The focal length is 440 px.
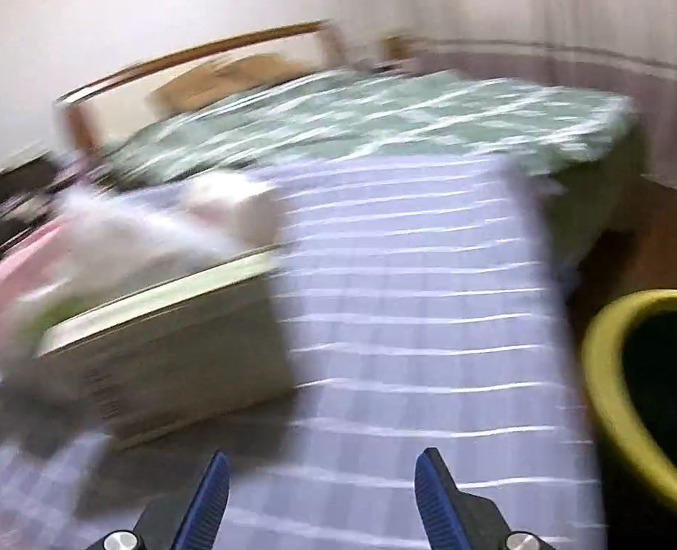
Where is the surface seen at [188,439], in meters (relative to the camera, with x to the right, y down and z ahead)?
(-0.077, 0.083, 0.204)

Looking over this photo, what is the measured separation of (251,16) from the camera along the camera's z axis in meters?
2.561

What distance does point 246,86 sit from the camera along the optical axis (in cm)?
238.1

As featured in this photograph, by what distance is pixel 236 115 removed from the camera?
204.1 cm

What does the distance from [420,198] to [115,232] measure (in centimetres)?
25.2

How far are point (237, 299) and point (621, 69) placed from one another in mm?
2962

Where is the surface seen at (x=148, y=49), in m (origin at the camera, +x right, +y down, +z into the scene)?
(-1.080, -1.382, 2.194)

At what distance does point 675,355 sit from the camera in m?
0.312

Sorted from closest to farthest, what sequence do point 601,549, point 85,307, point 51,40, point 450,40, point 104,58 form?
point 601,549 → point 85,307 → point 51,40 → point 104,58 → point 450,40

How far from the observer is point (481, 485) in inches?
6.20

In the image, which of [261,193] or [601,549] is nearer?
[601,549]

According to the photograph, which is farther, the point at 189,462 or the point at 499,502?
the point at 189,462

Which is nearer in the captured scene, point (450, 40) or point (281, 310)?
point (281, 310)

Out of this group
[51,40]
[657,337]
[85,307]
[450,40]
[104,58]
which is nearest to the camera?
[85,307]

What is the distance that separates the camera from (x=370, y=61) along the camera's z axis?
3.337 metres

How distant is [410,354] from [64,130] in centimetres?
249.2

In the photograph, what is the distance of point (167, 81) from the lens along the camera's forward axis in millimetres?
2280

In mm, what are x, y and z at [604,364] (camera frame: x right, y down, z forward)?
(184, 54, 258)

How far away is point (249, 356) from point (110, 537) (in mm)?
136

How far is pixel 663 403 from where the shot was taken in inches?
13.04

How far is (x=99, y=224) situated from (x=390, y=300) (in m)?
0.189

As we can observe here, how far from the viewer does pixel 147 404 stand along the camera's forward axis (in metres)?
0.194

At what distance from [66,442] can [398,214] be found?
306 millimetres
